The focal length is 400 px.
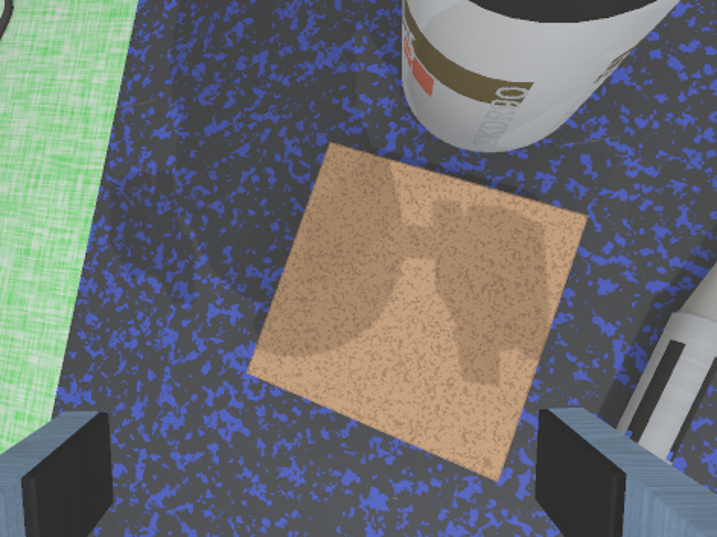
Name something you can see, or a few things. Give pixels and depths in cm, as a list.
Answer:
- marker [687, 358]: 14.3 cm
- box [417, 305]: 13.8 cm
- can [542, 0]: 8.3 cm

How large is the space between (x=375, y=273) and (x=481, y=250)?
3.6 centimetres

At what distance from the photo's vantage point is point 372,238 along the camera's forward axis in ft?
0.464

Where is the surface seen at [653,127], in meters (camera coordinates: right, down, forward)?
(0.115, -0.056, 0.165)

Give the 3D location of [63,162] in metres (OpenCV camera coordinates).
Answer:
(-0.153, -0.055, 0.190)

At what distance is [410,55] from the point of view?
0.449ft

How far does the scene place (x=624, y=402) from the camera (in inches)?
6.25

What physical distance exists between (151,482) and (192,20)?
0.222 metres

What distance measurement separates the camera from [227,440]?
171 millimetres

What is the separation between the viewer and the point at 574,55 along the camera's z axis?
10.1 centimetres

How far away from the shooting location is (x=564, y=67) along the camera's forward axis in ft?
0.348

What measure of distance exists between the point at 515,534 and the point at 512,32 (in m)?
0.170

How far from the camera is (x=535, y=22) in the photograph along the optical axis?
90 millimetres

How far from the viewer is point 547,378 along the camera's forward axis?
0.162 meters
